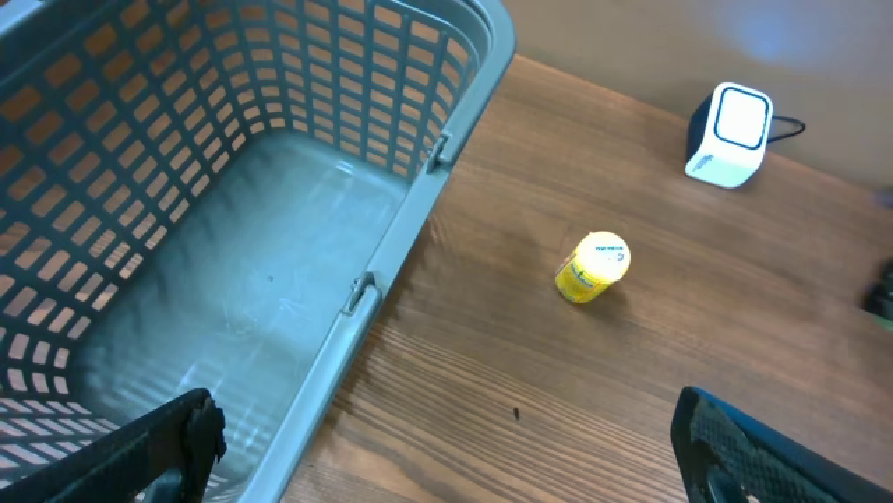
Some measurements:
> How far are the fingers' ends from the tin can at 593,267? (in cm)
41.7
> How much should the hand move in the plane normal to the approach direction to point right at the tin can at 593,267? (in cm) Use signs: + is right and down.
[15.5, 15.4]
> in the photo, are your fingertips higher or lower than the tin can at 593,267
lower
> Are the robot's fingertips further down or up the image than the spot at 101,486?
up
